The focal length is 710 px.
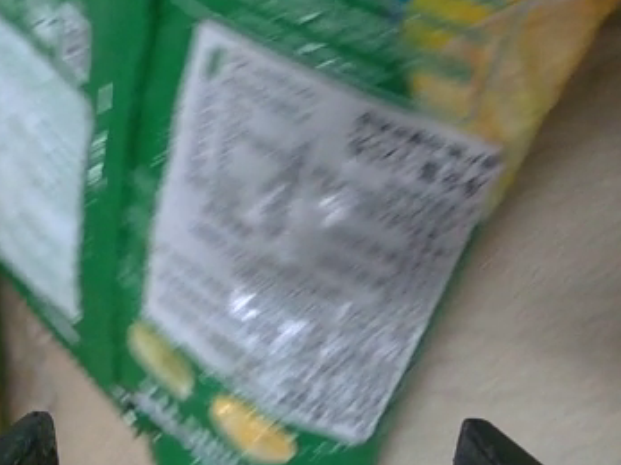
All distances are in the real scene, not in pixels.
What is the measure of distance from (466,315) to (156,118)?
0.207ft

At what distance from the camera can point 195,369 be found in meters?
0.133

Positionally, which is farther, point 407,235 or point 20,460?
point 407,235

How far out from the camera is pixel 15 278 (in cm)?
18.4

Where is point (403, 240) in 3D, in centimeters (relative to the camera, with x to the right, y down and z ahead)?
(1.3, 0.1, 10.3)

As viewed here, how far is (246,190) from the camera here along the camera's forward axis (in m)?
0.110

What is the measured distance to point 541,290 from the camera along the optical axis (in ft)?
0.384

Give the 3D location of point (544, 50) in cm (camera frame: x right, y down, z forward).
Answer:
(2.9, -2.2, 8.9)

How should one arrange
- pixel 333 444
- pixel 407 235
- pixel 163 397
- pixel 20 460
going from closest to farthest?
pixel 20 460
pixel 407 235
pixel 333 444
pixel 163 397

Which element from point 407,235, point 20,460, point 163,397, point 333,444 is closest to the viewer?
point 20,460

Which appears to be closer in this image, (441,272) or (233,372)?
(441,272)

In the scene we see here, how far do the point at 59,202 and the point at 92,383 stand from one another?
0.071 m

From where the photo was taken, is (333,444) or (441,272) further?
(333,444)

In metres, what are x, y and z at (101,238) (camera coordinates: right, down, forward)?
(-0.042, 0.001, 0.138)

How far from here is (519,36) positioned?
8.8 centimetres

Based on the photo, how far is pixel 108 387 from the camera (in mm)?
174

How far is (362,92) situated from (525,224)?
0.129 ft

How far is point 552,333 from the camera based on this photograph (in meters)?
0.117

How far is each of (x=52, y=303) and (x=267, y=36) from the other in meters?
0.100

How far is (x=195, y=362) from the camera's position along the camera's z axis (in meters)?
0.131

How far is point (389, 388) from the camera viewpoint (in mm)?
118

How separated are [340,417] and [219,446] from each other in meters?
0.032
